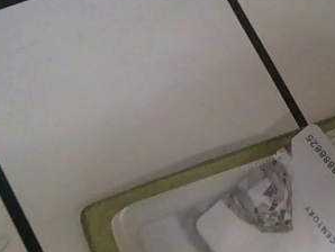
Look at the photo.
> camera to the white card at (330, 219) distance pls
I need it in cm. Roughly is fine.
14
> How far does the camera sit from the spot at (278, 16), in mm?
169
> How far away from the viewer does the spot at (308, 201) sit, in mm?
145
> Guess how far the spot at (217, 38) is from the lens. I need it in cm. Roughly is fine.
16
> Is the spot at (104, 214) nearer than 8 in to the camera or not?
Yes.
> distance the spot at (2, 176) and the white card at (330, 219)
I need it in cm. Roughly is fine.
11
